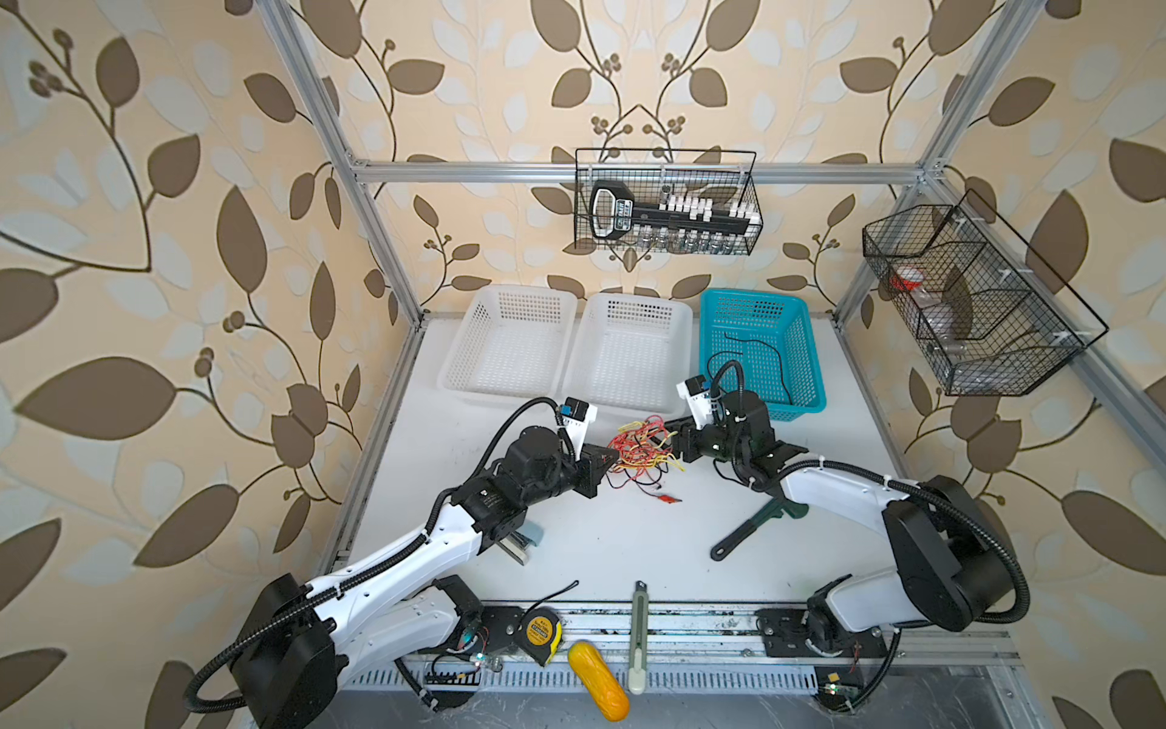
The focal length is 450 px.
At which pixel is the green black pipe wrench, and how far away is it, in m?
(718, 550), 0.832 m
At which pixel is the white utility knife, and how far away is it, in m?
(639, 598), 0.779 m
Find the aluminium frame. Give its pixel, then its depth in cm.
(542, 643), 71.1 cm
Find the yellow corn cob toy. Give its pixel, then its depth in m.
(597, 677), 0.681 m
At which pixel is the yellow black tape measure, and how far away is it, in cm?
(539, 631), 72.4 cm
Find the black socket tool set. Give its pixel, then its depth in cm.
(615, 212), 85.5 cm
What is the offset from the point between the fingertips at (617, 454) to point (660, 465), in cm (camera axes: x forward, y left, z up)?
-2.0, -7.1, -1.5
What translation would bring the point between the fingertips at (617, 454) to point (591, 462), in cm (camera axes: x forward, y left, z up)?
-10.4, 4.2, 1.0
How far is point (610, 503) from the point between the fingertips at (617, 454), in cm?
18.7
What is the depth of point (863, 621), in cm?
59.9
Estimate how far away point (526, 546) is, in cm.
82.2
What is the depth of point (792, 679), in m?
0.71
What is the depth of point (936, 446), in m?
0.91
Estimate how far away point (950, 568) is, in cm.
43.6
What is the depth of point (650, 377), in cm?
109.4
